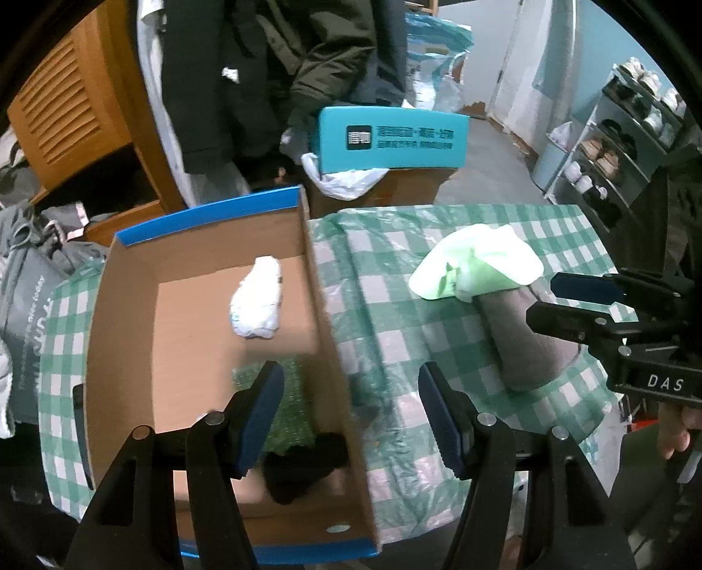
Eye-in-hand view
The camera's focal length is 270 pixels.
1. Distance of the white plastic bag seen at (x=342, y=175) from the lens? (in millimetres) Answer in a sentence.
The camera sees the white plastic bag seen at (x=342, y=175) at a depth of 496 mm.
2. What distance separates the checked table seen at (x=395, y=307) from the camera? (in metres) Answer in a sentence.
From the viewpoint of this photo, the checked table seen at (x=395, y=307) is 0.303 m away.
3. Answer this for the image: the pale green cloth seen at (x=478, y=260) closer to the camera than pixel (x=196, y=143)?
yes
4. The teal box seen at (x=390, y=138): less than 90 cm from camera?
yes
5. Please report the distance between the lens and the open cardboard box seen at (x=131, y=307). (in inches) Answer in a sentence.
The open cardboard box seen at (x=131, y=307) sits 9.3 in from the camera.
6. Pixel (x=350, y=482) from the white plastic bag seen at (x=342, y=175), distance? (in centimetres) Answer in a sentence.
Measured in 3D, the distance from pixel (x=350, y=482) to the white plastic bag seen at (x=342, y=175) is 50.4 cm.
